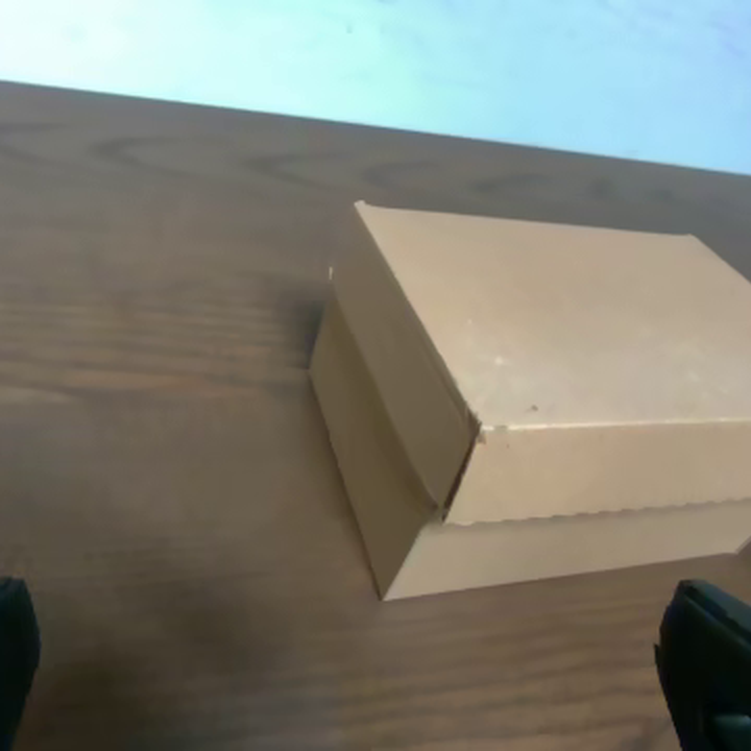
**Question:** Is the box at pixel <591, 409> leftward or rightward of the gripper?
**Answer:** Easy: right.

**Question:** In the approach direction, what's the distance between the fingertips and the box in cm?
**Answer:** The box: 11.9 cm.

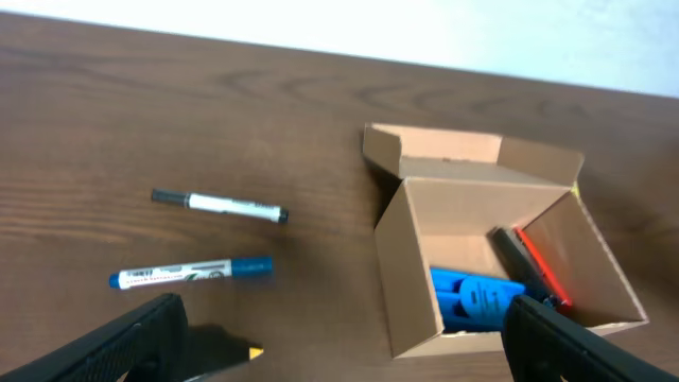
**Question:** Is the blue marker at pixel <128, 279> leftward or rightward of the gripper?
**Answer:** Easy: left.

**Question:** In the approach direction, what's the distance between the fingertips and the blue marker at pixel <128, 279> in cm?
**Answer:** The blue marker at pixel <128, 279>: 16.2 cm.

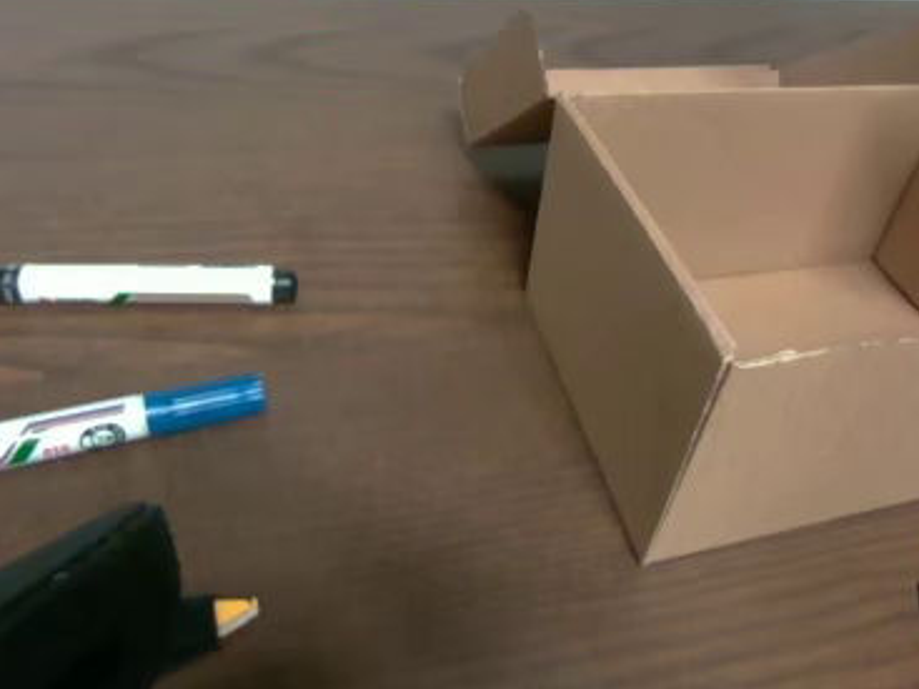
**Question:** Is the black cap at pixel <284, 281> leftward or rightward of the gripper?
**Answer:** Easy: left.

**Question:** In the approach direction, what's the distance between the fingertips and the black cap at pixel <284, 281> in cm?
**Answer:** The black cap at pixel <284, 281>: 21.9 cm.

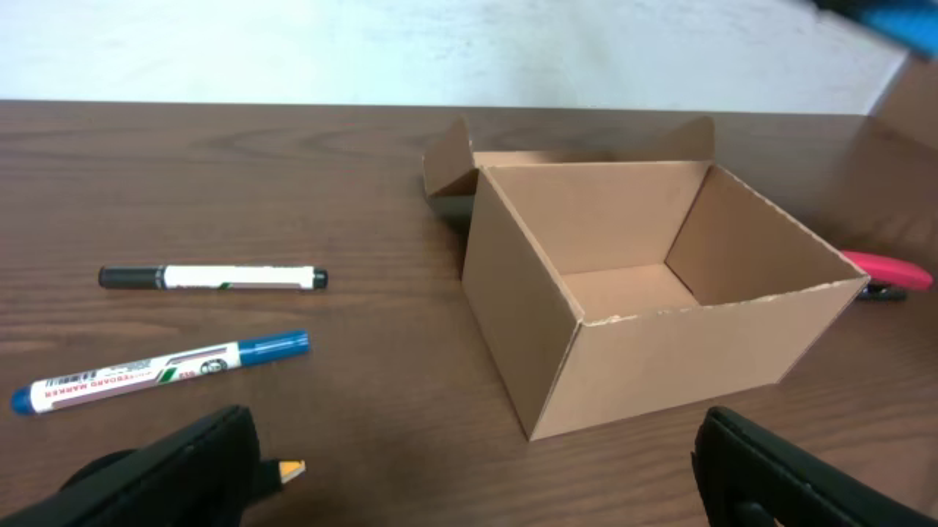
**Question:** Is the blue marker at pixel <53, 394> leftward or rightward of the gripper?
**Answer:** Easy: left.

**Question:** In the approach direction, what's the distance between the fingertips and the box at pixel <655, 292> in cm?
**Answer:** The box: 26.5 cm.

